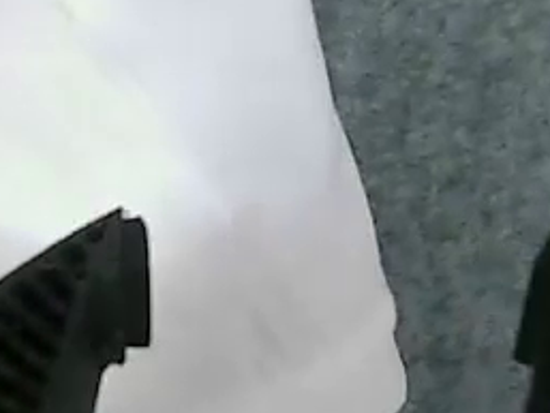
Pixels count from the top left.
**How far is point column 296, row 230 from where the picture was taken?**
Approximately 22.9 centimeters.

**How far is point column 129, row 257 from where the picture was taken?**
Approximately 12.2 centimeters.

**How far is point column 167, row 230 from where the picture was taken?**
Approximately 21.2 centimeters.

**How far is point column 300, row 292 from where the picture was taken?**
Approximately 23.5 centimeters.

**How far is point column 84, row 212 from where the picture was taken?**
Approximately 20.3 centimeters.

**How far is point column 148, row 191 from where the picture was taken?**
Approximately 20.7 centimeters.

